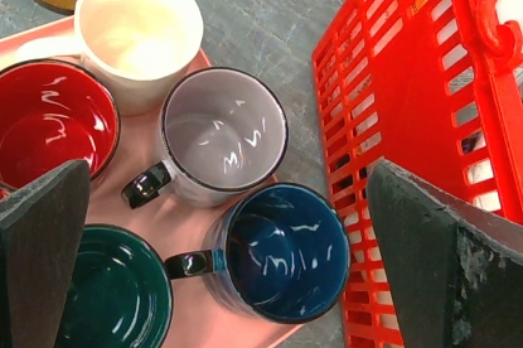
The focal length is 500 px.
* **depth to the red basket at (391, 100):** 32.7 cm
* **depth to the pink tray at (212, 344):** 36.3 cm
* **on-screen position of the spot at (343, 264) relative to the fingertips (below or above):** below
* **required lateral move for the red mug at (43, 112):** left
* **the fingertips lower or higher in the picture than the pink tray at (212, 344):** higher
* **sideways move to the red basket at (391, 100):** 10.8 cm to the right
